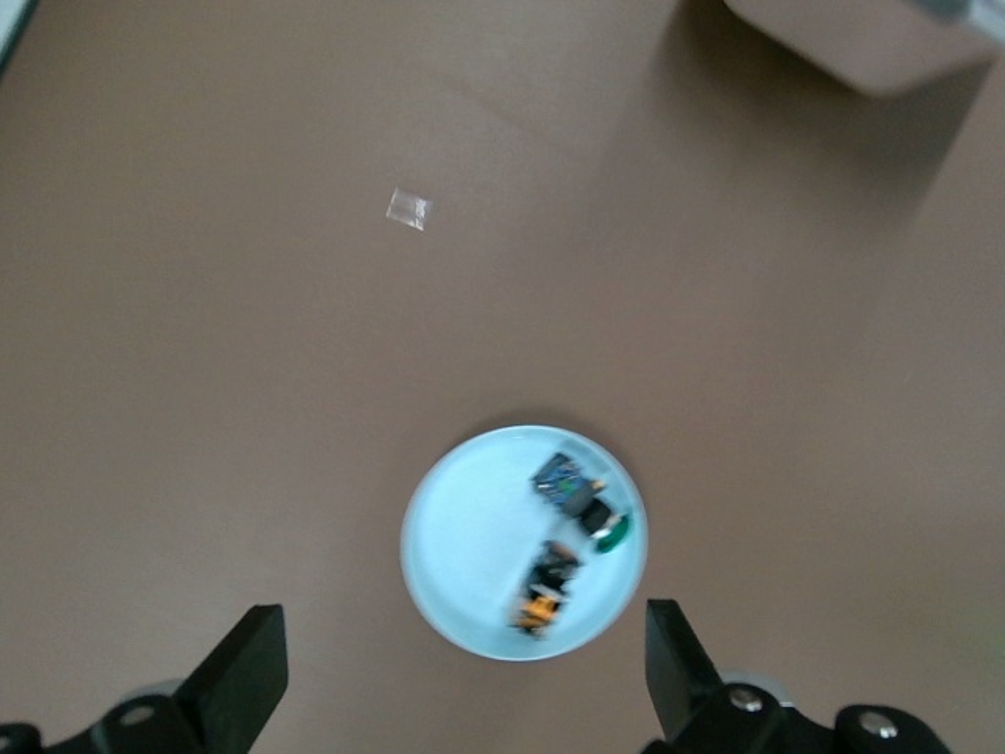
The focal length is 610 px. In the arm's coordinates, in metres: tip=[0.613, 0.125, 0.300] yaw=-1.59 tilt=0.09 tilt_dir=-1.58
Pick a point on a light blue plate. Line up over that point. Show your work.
Light blue plate: at (476, 527)
Where the gripper would land: (457, 431)
Offset right in the image ≈ 0.012 m
Offset up in the image ≈ -0.075 m
Image right, in the arm's axes = (cos(yaw), sin(yaw)) = (cos(-1.59), sin(-1.59)) = (-0.019, -1.000)
Image up, in the arm's axes = (-sin(yaw), cos(yaw)) = (1.000, -0.019)
Move = offset right × image right + offset up × image up = 0.012 × (-0.019, -1.000) + (-0.075) × (1.000, -0.019) = (-0.075, -0.011) m
Goal = tip + move = (0.613, 0.125) + (-0.075, -0.011) = (0.538, 0.114) m
Length of the move = √((-0.075)² + (-0.011)²) = 0.076 m
Lined up already (within 0.02 m)? 0.076 ≥ 0.02, so no
